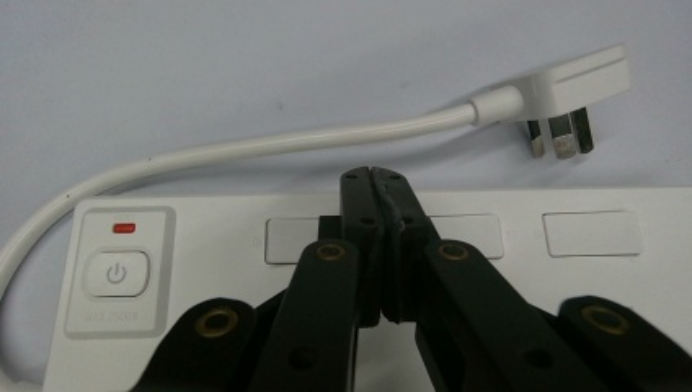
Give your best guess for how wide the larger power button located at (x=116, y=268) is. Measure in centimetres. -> 1.8 cm
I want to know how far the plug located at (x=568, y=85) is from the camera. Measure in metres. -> 0.115 m
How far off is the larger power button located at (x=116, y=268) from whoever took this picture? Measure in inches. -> 4.1 in
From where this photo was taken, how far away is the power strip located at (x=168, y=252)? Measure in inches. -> 4.2 in
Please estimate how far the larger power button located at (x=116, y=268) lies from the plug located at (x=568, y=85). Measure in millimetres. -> 153 mm
